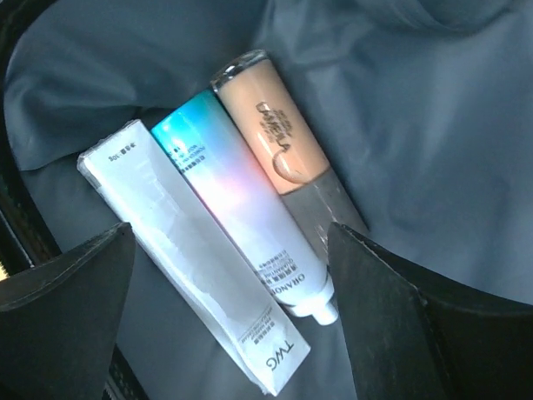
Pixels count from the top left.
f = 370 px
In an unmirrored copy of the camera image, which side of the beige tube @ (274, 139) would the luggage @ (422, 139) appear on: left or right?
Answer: right
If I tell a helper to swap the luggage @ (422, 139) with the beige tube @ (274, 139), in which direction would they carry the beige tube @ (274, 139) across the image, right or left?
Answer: right
